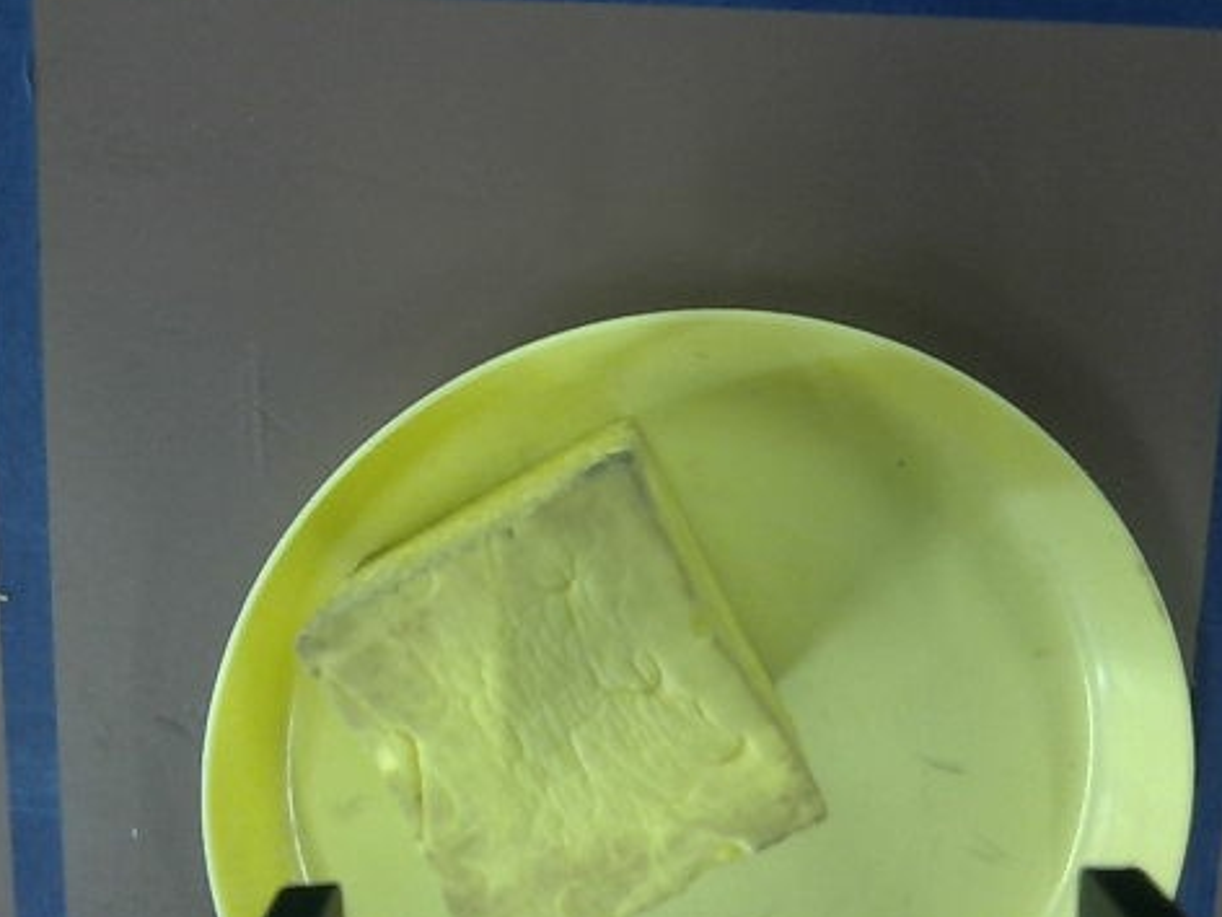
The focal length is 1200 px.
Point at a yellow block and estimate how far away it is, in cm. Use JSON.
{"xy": [568, 703], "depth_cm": 17.5}
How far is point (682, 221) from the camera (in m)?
0.223
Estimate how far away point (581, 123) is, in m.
0.219
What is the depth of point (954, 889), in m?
0.243
